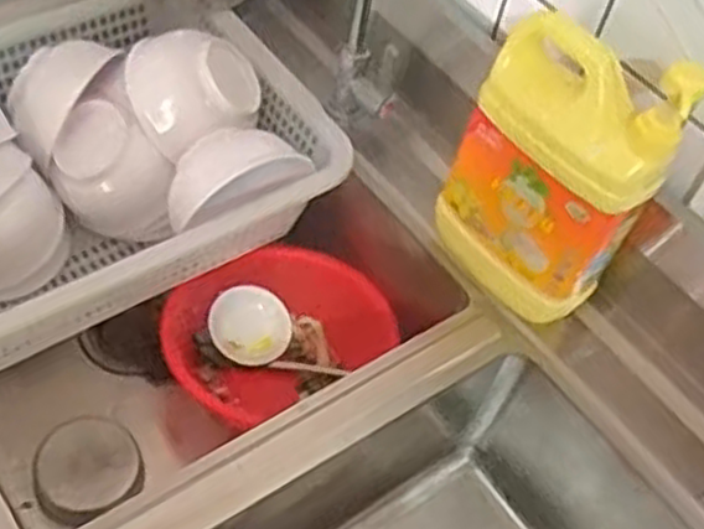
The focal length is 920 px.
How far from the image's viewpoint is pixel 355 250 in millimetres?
984

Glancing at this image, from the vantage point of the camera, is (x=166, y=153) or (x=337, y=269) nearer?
(x=166, y=153)

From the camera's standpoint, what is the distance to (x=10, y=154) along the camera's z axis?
0.845 metres

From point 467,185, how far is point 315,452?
9.90 inches

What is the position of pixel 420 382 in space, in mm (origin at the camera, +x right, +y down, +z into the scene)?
(54, 94, 733)

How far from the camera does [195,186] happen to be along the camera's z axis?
808mm

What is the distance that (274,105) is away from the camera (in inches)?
36.01

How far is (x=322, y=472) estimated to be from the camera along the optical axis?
2.314 ft

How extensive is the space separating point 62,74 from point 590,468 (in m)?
0.618

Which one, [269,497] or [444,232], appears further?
[444,232]

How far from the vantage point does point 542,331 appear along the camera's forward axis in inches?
31.55

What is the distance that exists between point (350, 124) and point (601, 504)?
0.431 metres

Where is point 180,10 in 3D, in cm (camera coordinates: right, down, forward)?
(-18.6, -27.3, 99.0)

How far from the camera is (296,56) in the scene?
1051mm

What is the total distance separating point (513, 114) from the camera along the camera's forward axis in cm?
69.8

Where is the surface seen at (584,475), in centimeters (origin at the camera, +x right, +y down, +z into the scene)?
(20.0, 18.3, 80.1)

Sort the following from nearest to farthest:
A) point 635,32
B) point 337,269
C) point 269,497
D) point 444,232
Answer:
point 269,497 < point 635,32 < point 444,232 < point 337,269

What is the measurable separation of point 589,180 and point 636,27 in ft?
0.491

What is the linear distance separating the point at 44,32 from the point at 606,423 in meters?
0.684

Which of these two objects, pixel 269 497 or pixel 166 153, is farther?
pixel 166 153

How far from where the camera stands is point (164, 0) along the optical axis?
0.983 meters

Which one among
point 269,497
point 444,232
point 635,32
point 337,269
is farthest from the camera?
point 337,269

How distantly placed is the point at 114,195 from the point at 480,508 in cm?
46.7
